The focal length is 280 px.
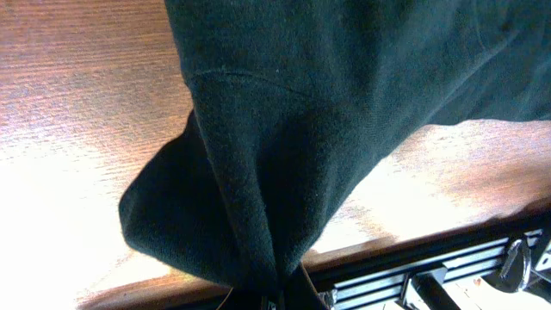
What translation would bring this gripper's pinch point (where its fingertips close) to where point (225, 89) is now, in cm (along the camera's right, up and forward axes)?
(-2.7, 7.0, 5.8)

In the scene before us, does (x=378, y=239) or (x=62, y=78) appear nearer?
(x=62, y=78)

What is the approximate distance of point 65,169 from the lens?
0.177 meters

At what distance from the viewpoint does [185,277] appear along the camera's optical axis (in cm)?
24.5

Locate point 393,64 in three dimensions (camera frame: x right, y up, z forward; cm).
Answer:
(7.7, 6.0, 18.3)

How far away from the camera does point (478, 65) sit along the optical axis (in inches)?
8.05

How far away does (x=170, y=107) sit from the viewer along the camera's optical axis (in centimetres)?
17.5

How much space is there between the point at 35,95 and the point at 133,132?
5.2 centimetres

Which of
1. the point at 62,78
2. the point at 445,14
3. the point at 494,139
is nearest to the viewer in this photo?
the point at 62,78

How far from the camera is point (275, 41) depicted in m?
0.159

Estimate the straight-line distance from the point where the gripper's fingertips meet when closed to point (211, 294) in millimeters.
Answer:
202

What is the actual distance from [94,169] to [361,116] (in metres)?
0.178

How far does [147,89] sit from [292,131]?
0.090 meters

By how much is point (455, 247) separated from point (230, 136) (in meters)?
0.288

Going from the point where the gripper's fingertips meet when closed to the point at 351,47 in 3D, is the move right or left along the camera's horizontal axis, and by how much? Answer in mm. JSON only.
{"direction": "right", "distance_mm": 48}

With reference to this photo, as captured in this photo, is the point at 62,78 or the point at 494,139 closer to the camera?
the point at 62,78

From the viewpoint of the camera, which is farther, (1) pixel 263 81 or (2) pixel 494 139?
(2) pixel 494 139

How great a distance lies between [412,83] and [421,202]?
0.436ft

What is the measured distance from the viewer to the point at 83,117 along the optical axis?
0.543 ft

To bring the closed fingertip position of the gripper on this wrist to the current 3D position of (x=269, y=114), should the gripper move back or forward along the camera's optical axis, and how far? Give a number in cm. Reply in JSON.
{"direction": "forward", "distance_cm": 6.6}

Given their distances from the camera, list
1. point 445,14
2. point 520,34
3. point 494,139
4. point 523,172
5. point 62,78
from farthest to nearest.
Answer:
point 523,172 → point 494,139 → point 520,34 → point 445,14 → point 62,78

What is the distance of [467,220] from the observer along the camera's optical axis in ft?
0.999

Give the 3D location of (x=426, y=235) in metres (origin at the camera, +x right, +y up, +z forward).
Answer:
(0.162, -0.086, 0.300)

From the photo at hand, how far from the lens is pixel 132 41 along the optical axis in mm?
153

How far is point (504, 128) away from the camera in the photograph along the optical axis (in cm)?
25.3

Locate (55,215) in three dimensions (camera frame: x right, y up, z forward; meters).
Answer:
(-0.152, -0.041, 0.190)

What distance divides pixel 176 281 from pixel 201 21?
212 mm
